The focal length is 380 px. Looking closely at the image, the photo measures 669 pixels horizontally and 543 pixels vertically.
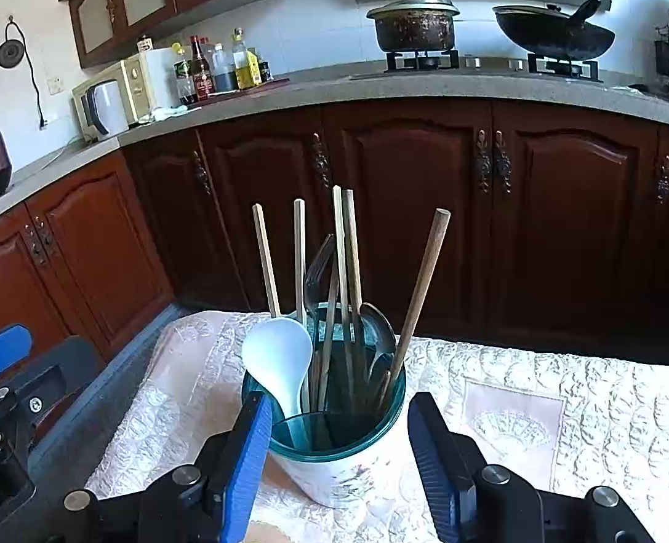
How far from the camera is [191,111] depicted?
988mm

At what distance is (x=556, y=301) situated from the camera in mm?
884

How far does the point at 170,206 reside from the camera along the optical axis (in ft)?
4.049

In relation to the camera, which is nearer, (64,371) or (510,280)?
(64,371)

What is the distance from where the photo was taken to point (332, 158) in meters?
0.932

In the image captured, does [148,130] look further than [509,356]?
Yes

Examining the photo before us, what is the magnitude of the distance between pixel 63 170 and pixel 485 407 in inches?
50.88

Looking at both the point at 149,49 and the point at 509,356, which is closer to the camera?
the point at 509,356

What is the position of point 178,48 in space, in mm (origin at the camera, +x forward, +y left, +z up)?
(1189, 588, 871)

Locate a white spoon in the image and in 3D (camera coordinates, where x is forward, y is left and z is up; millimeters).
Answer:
(279, 360), at (285, 42, -68)

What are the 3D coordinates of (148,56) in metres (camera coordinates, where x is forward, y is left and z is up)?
(1.176, 0.711, 0.856)

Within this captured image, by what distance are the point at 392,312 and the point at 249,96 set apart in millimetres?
743

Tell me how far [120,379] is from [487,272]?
1.303m

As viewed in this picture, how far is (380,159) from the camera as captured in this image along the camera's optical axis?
0.885 meters

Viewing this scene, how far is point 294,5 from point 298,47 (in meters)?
0.183

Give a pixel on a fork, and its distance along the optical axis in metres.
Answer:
(316,270), 0.289 metres

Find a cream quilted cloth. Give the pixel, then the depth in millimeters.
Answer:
(607, 461), 252 millimeters

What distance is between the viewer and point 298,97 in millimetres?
856

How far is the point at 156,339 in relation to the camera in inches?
55.86

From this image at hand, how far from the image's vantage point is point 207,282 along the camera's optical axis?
138.0 cm
